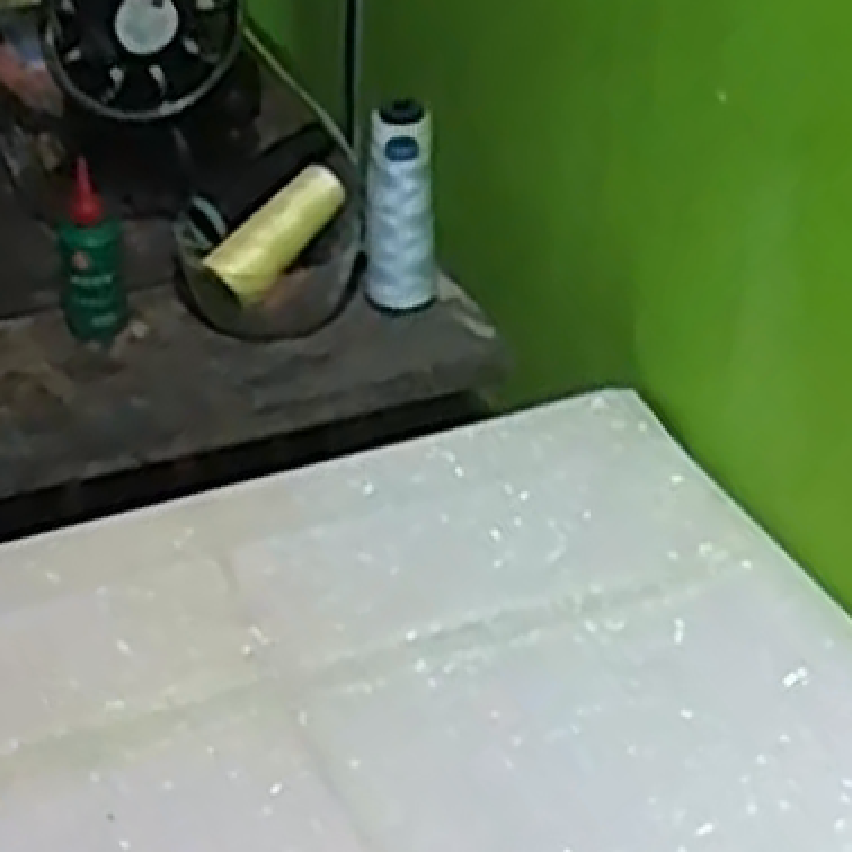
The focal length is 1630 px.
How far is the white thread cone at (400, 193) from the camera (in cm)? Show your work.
Opposite edges: (400, 98), (400, 313)
Actual size ≈ 14.3 cm
Apparent size = 313 − 98 = 215 px
Distance from the camera = focal length × actual size / apparent size = 1630 × 14.3 / 215 = 108.4 cm
